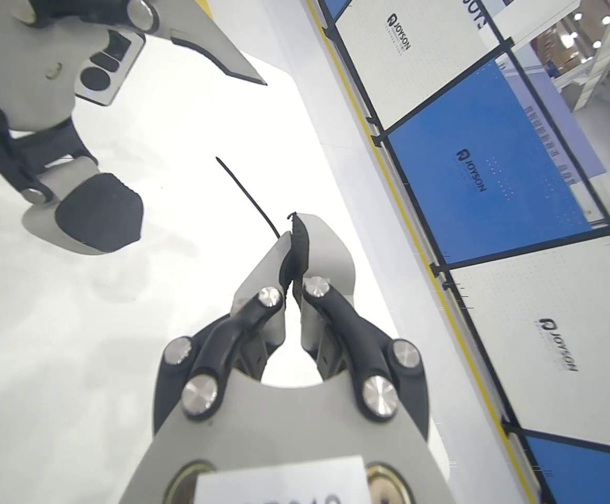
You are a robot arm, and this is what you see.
- the glossy white table at (179,128) depth value: 1 ft
- the surface at (456,287) depth estimate: 7 ft
- the surface at (401,267) distance from viewpoint: 7 ft
- the glossy white table at (179,128) distance from the surface at (514,348): 9 ft
- the surface at (401,267) to the surface at (357,74) dist: 7 ft
